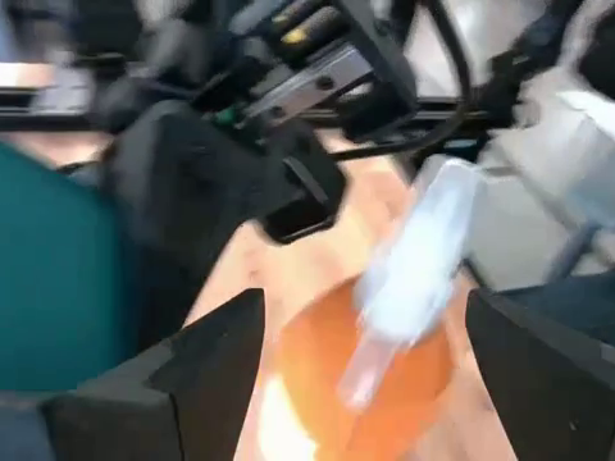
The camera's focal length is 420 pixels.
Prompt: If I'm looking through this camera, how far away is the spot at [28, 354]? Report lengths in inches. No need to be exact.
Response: 4 inches

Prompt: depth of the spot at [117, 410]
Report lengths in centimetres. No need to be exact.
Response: 5 centimetres

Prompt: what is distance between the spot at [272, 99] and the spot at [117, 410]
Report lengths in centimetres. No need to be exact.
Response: 11 centimetres

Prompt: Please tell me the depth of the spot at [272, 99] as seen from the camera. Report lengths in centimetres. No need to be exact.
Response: 14 centimetres

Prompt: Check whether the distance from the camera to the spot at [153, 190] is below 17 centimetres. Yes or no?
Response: Yes

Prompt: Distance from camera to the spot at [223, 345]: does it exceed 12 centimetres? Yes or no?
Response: No

